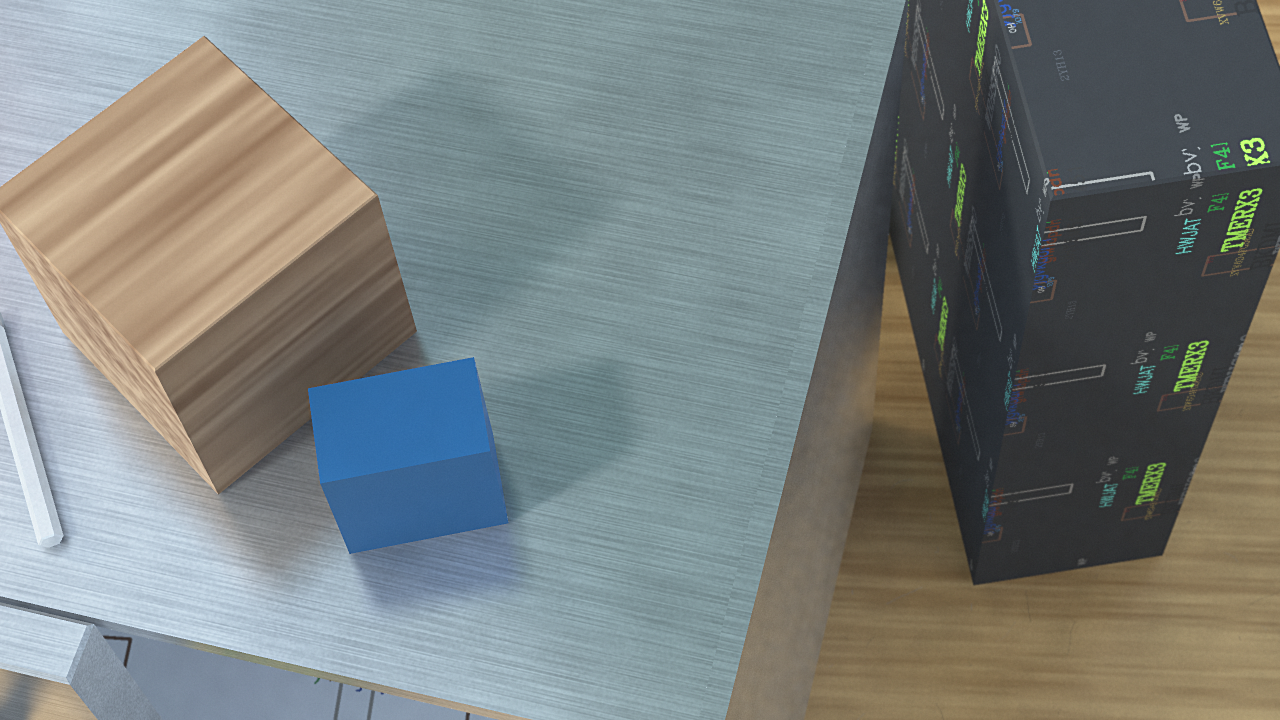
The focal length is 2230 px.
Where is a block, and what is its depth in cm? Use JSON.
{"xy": [407, 455], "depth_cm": 44.8}
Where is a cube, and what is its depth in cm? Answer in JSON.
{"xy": [209, 259], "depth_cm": 44.6}
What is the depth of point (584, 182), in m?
0.519
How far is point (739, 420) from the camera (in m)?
0.487
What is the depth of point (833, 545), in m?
0.676
